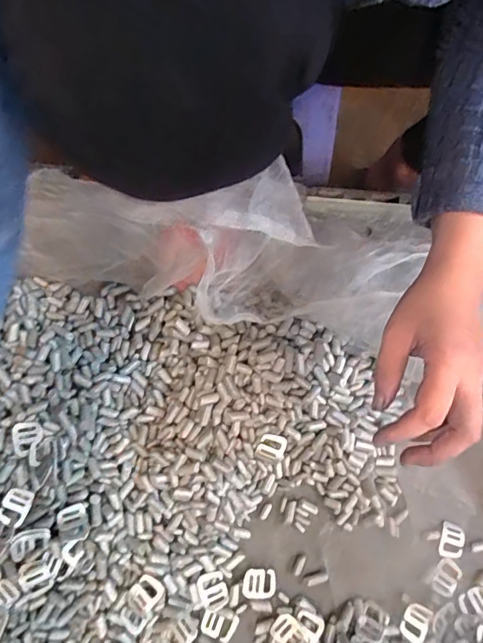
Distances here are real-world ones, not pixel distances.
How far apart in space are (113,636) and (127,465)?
0.152 m

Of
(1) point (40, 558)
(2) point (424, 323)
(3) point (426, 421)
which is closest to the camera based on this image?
(3) point (426, 421)

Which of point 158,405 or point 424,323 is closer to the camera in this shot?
point 424,323

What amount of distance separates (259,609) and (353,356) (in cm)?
26.2

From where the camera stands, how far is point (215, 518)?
0.439m

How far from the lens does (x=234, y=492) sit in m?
0.441

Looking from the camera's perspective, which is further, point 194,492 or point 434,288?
point 194,492

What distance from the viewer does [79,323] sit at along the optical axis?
19.16 inches

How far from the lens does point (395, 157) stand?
0.621 meters

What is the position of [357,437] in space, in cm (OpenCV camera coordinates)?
(11.6, 11.6, 44.4)

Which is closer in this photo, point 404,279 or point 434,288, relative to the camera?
point 434,288

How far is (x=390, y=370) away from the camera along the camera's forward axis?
31.1 cm

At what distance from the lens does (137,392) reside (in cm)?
48.2

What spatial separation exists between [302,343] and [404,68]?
27.7 cm

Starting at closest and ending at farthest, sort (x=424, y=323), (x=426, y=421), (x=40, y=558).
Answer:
1. (x=426, y=421)
2. (x=424, y=323)
3. (x=40, y=558)

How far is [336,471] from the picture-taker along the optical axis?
446 millimetres

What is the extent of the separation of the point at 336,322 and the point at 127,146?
29.1 centimetres

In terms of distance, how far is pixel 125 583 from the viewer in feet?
1.415

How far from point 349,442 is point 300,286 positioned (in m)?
0.162

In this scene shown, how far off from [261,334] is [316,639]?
0.289 metres

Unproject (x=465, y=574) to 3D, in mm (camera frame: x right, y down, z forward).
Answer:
(229, 259, 455)

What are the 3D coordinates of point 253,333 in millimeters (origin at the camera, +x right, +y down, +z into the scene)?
(12, 12, 447)

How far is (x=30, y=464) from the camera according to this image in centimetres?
43.1
